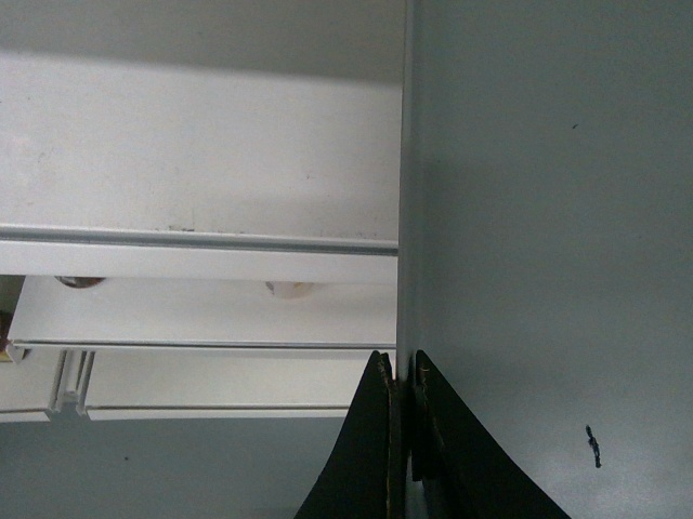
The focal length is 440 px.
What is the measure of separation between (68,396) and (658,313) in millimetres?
838

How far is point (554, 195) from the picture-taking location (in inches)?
4.70

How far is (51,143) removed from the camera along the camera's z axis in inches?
10.52

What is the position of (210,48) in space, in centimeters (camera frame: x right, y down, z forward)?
(-10.6, -15.7, 31.5)

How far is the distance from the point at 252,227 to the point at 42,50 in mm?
198

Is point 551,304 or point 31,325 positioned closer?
point 551,304

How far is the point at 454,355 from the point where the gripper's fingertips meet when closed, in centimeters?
1.7

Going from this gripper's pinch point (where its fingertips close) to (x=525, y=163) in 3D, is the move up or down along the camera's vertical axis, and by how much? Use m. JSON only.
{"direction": "up", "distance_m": 0.051}

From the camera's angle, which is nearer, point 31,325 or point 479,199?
point 479,199

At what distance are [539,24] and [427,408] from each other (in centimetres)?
12.5

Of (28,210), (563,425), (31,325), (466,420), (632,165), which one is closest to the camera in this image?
(466,420)

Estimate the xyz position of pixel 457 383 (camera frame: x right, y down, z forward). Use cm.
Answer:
(2.4, 2.9, 10.6)

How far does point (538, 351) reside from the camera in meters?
0.107

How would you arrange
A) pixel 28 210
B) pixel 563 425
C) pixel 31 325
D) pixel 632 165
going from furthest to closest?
pixel 31 325 > pixel 28 210 > pixel 632 165 > pixel 563 425

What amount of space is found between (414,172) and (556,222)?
0.041 m

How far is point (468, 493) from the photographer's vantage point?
0.062 m

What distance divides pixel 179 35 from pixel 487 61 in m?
0.270

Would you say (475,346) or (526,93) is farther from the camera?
(526,93)

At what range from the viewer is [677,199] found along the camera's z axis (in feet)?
0.431

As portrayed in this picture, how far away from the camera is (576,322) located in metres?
0.109

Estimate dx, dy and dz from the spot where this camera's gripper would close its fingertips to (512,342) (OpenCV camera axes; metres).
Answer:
(0.030, -0.003, 0.008)

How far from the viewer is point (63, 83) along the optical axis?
0.286m

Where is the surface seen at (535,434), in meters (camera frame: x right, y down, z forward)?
(0.042, 0.040, 0.101)

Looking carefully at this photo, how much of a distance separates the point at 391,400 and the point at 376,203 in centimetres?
20.3

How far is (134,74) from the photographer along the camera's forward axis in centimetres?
29.7

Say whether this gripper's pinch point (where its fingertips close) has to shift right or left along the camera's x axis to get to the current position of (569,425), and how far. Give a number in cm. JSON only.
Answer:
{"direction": "right", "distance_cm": 4.1}

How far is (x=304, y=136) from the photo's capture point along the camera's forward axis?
0.291 meters
